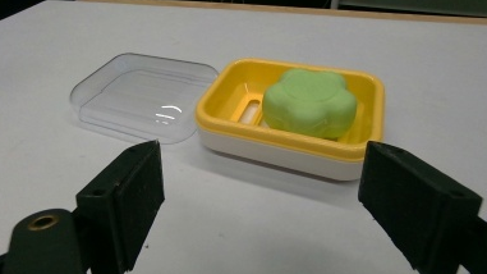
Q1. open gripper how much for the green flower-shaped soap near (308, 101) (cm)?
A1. It's about 6.1 cm across.

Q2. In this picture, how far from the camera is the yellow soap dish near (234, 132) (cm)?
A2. I'd estimate 18.9 cm.

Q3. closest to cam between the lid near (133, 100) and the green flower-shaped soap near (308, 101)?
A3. Pretty sure it's the green flower-shaped soap.

